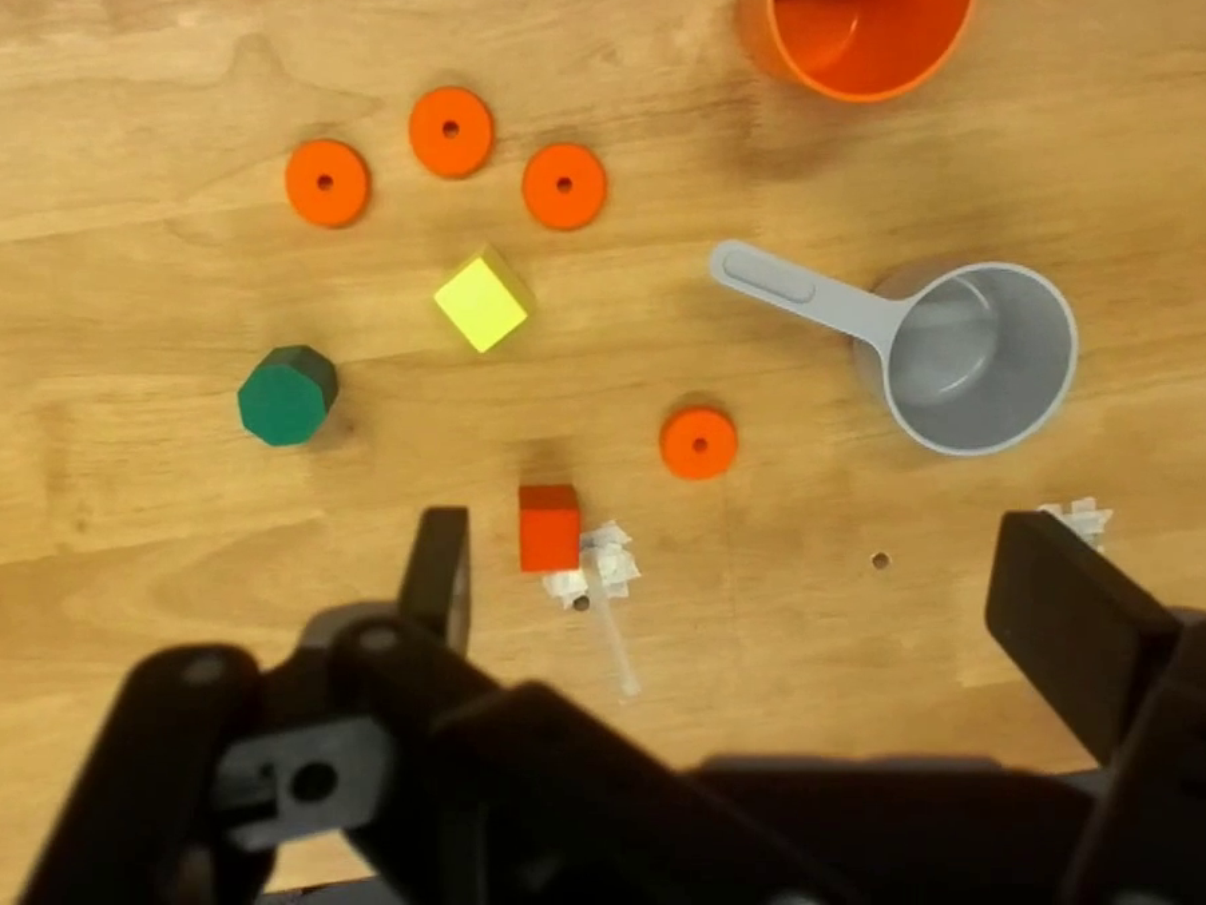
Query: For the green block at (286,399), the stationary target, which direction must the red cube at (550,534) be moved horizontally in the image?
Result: Left
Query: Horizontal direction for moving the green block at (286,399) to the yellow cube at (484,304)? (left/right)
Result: Right
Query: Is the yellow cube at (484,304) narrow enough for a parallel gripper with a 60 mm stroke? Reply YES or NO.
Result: YES
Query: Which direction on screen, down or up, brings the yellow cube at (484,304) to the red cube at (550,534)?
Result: Down
